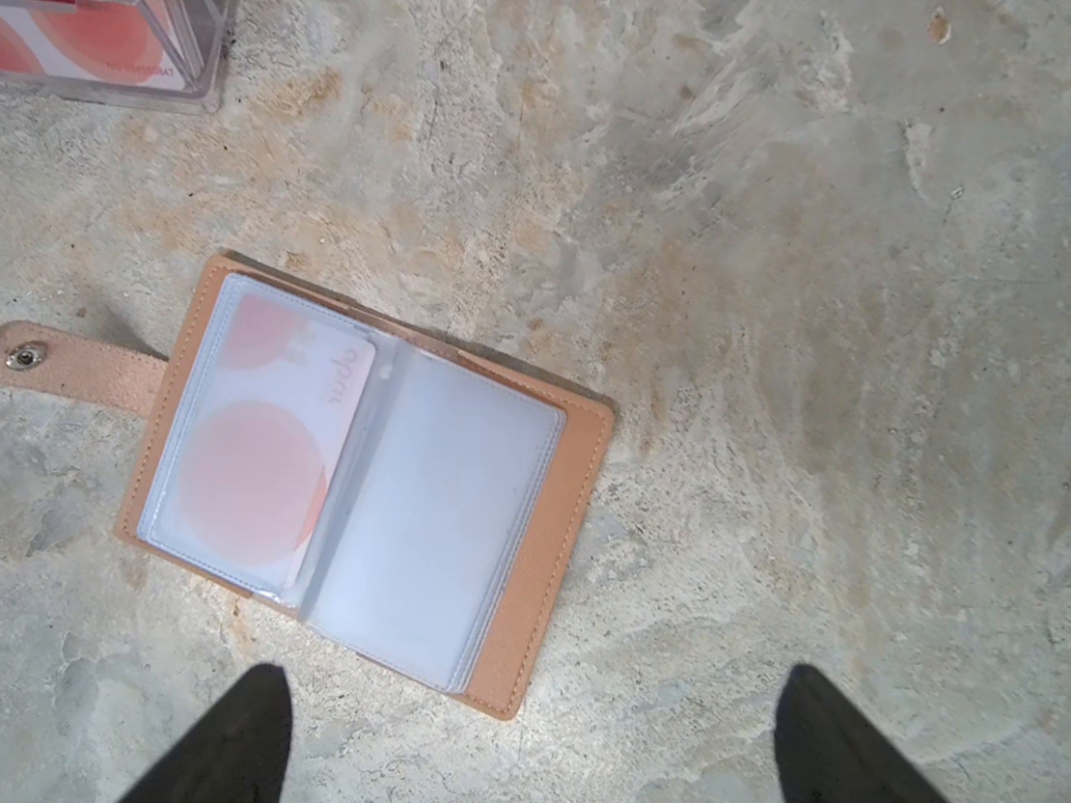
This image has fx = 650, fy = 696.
> Could you tell me whether the pink VIP card @ <279, 370> would fit into a gap 0.04 m wide? Yes or no?
no
> Looking at this photo, what's the depth of the pink VIP card @ <279, 370>, in m? Round it.
0.24 m
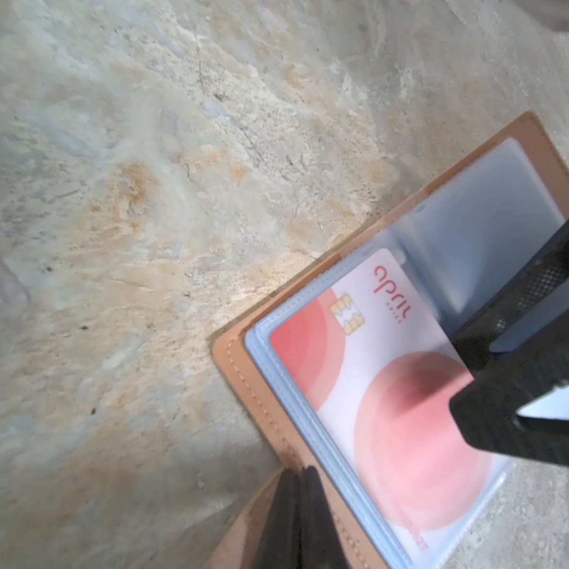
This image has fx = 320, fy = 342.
> Looking at this photo, what's the depth of the pink card @ <366, 352>, in m? Round it.
0.11 m
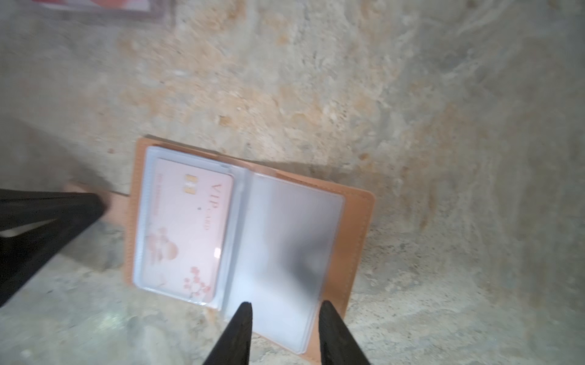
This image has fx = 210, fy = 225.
> Looking at this photo, what's the depth of the pale pink credit card, in m? Round it.
0.14 m
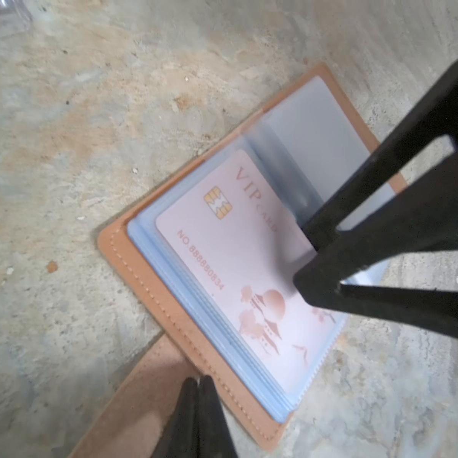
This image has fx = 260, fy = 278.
> Looking at this photo, what's the depth of the pink vip card, in m? Round it.
0.11 m
